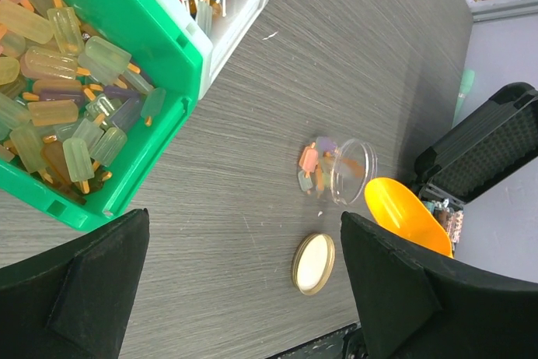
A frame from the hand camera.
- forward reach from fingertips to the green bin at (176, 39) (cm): 10
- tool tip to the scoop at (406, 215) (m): 0.31
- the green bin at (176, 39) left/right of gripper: left
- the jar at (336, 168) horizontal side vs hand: right
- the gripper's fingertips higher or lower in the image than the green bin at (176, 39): lower
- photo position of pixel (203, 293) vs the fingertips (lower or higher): lower
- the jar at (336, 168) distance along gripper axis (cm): 20
